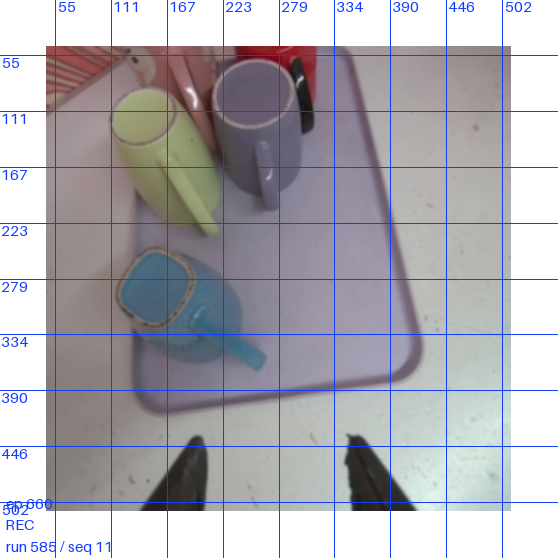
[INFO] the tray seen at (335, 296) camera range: 30.3 centimeters
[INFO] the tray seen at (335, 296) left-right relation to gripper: Right
